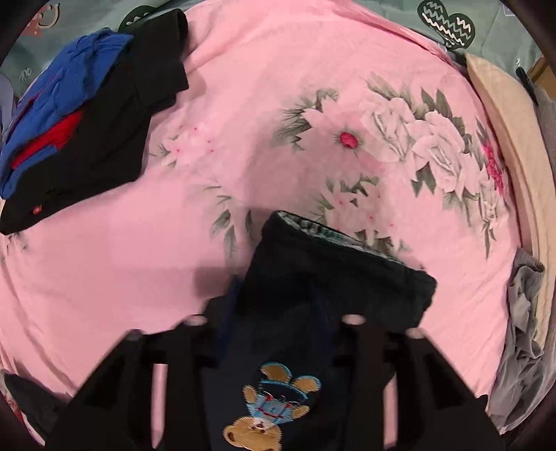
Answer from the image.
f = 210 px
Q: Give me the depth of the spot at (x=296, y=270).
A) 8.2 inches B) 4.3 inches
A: B
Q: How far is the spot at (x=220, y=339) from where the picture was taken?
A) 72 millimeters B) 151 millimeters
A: A
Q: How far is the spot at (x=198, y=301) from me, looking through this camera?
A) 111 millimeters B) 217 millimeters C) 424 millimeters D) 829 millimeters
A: A
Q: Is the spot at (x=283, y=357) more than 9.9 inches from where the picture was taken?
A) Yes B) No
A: B
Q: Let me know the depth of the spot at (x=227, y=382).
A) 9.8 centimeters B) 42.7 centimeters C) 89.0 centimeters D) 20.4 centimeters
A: A
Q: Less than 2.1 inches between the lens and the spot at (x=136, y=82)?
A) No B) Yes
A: A
